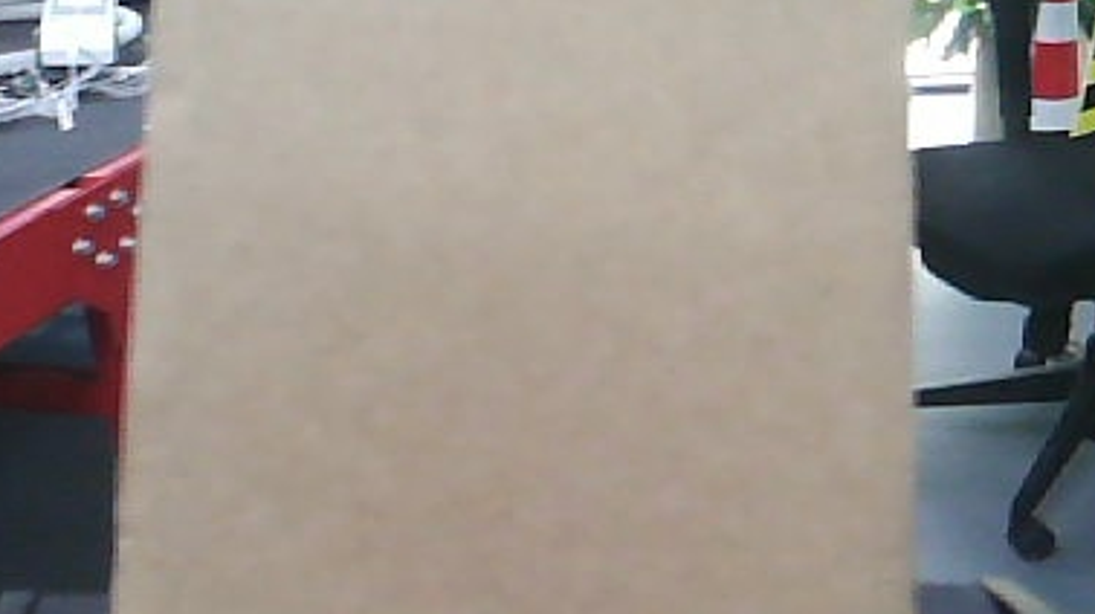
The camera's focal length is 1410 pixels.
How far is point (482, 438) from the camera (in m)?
0.082
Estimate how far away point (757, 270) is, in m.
0.082
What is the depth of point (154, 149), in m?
0.083
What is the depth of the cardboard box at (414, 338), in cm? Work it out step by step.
Real size: about 5.0 cm
Edges: (131, 338), (908, 338)
Size in the image = 908 - 131 = 777 px
Distance = focal length * real size / size in the image = 1410 * 5.0 / 777 = 9.1 cm
